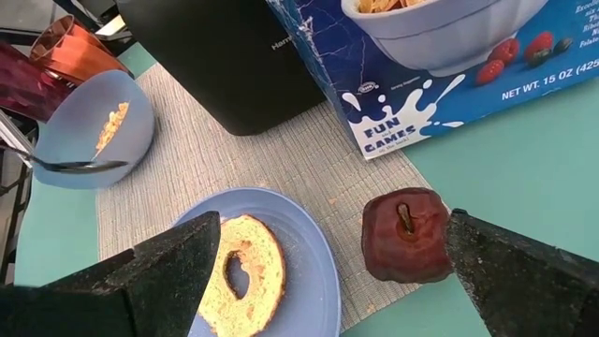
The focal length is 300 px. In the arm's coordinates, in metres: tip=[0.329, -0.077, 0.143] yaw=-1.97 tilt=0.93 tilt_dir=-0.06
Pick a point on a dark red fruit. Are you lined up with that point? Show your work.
Dark red fruit: pixel (405, 237)
Going straight down, the gripper lands at: (377, 263)
Gap right in the picture ≈ 0.019 m
Gap up in the picture ≈ 0.012 m
Picture right, in the arm's axes = (cos(yaw), sin(yaw)) = (cos(-1.97), sin(-1.97)) = (-0.389, -0.921)
Picture up, in the arm's axes = (-sin(yaw), cos(yaw)) = (0.921, -0.389)
Move = gap right × picture right + gap up × picture up = 0.019 × (-0.389, -0.921) + 0.012 × (0.921, -0.389) = (0.004, -0.022) m
Target = tip + move = (0.329, -0.077) + (0.004, -0.022) = (0.333, -0.099) m
Distance to move = √(0.004² + (-0.022)²) = 0.022 m
Lined up (within 0.02 m)? 0.022 ≥ 0.02, so no
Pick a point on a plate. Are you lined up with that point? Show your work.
Plate: pixel (314, 280)
Going straight down, the gripper lands at: (377, 263)
Gap right in the picture ≈ -0.060 m
Gap up in the picture ≈ 0.001 m
Picture right, in the arm's axes = (cos(yaw), sin(yaw)) = (cos(-1.97), sin(-1.97)) = (-0.389, -0.921)
Picture up, in the arm's axes = (-sin(yaw), cos(yaw)) = (0.921, -0.389)
Move = gap right × picture right + gap up × picture up = -0.060 × (-0.389, -0.921) + 0.001 × (0.921, -0.389) = (0.024, 0.055) m
Target = tip + move = (0.329, -0.077) + (0.024, 0.055) = (0.353, -0.022) m
Distance to move = √(0.024² + 0.055²) = 0.060 m
Lined up (within 0.02 m)? 0.060 ≥ 0.02, so no
